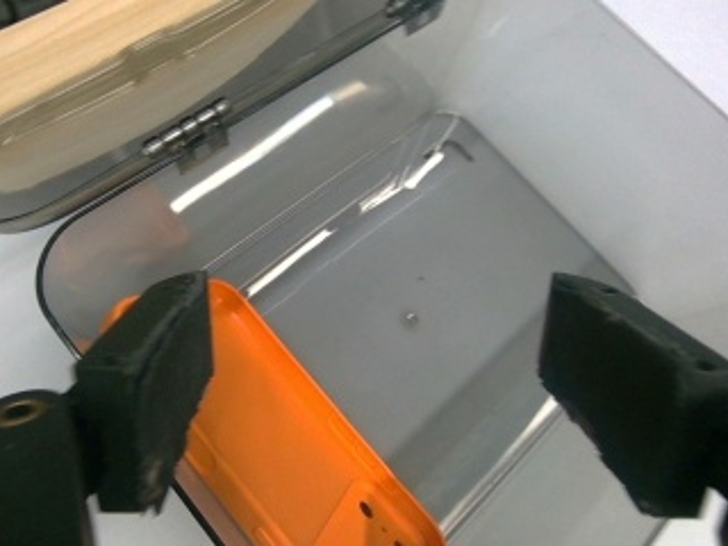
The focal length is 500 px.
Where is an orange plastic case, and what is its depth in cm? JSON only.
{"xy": [296, 474], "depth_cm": 21.4}
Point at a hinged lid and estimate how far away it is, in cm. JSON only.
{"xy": [62, 153], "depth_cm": 25.1}
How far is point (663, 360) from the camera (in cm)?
6.8
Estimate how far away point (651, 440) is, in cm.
7.0
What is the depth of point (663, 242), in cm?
24.1
